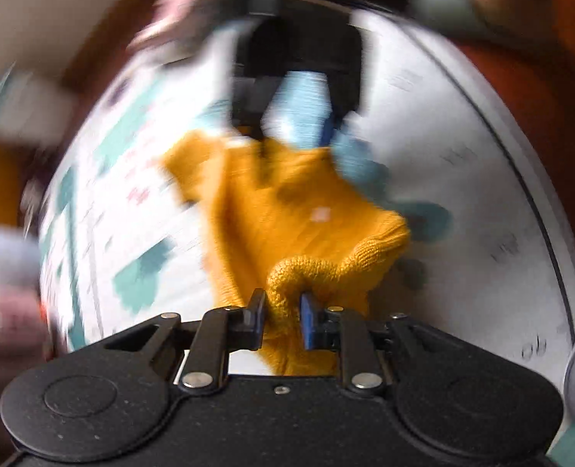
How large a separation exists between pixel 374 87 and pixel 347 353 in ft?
0.962

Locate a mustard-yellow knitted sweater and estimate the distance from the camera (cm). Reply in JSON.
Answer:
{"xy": [281, 209], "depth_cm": 16.9}

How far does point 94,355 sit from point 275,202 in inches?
5.13

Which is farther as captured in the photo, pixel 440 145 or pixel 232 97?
pixel 440 145

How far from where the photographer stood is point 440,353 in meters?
0.066

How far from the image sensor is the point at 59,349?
704 millimetres

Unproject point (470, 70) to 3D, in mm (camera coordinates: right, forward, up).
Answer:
(193, 219, 170)

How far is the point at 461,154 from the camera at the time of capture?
220 mm

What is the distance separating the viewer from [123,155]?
566 mm

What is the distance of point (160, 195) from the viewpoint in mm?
455

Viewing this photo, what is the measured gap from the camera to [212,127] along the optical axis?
1.363 ft

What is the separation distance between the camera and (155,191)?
46.5cm

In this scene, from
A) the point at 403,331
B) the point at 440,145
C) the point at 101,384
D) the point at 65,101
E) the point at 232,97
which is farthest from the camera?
the point at 65,101

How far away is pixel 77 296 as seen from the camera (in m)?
0.617

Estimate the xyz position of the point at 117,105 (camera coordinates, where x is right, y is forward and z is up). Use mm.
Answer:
(-494, 666, 373)

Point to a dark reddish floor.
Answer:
(542, 97)

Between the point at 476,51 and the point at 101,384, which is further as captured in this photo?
the point at 476,51

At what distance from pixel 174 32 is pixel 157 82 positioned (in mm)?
151

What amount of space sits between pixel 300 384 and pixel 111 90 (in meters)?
1.033

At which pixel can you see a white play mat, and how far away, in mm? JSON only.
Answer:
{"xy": [454, 220], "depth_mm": 218}
